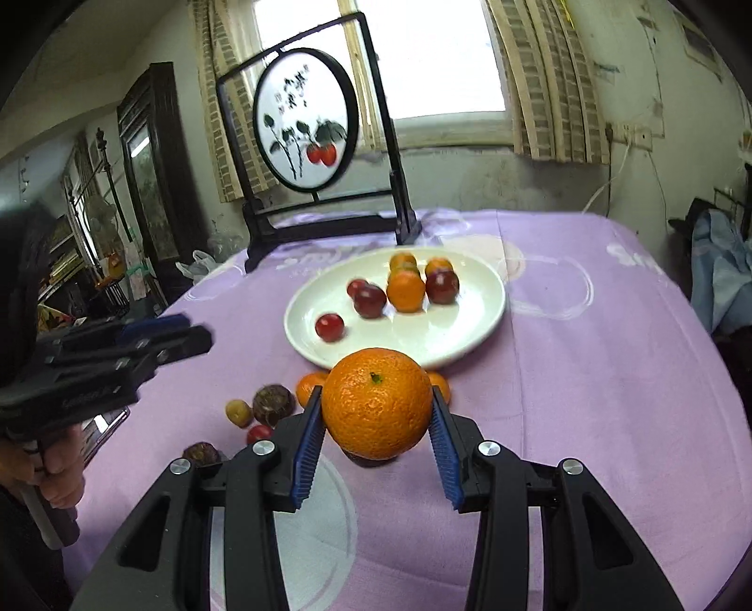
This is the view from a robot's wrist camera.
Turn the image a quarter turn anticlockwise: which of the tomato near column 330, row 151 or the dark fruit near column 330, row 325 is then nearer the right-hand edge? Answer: the dark fruit
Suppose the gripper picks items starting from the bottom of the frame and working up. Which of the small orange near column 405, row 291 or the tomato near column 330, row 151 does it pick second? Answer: the tomato
